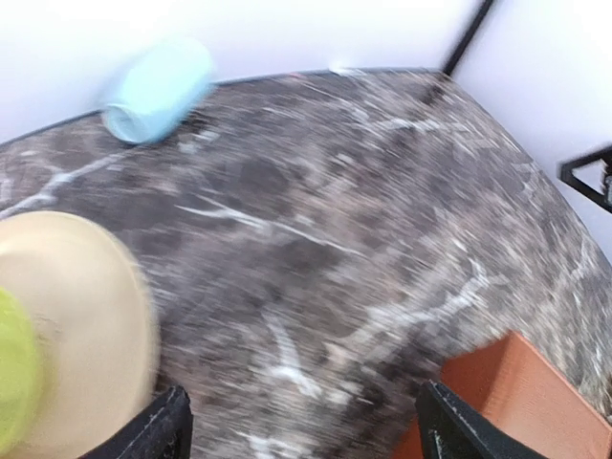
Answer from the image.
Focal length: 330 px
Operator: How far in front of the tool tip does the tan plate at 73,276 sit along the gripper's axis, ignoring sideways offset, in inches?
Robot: 4.5 in
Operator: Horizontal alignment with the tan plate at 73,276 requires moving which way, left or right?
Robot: left
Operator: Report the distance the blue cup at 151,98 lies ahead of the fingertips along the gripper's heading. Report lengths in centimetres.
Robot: 22.5 cm
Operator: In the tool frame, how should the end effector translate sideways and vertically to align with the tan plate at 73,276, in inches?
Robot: left 7.0 in and down 1.2 in
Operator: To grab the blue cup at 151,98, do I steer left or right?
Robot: left
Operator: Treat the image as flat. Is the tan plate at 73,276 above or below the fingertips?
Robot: above
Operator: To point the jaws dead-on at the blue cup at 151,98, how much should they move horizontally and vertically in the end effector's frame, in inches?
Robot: left 5.4 in and up 3.6 in
